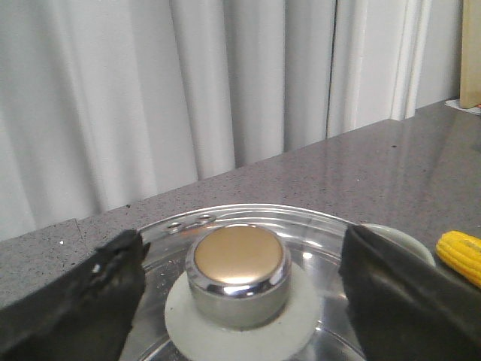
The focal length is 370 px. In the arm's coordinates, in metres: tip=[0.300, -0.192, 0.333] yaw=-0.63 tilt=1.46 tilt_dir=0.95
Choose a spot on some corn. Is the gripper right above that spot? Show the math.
Corn: at (458, 248)
Where the gripper would land: (239, 359)
Gap right in the picture: about 0.227 m
Gap up in the picture: about 0.218 m
Picture right, in the arm's axes = (cos(yaw), sin(yaw)) = (cos(-0.63), sin(-0.63)) = (0.808, -0.589)
Picture up, in the arm's axes = (-sin(yaw), cos(yaw)) = (0.589, 0.808)
Move = gap right * picture right + gap up * picture up = 0.227 * (0.808, -0.589) + 0.218 * (0.589, 0.808) = (0.312, 0.042) m
New position = tip + move = (0.300, -0.192) + (0.312, 0.042) = (0.612, -0.150) m
Length of the move = sqrt(0.312^2 + 0.042^2) = 0.315 m
Lined up (within 0.02 m)? 0.315 >= 0.02, so no
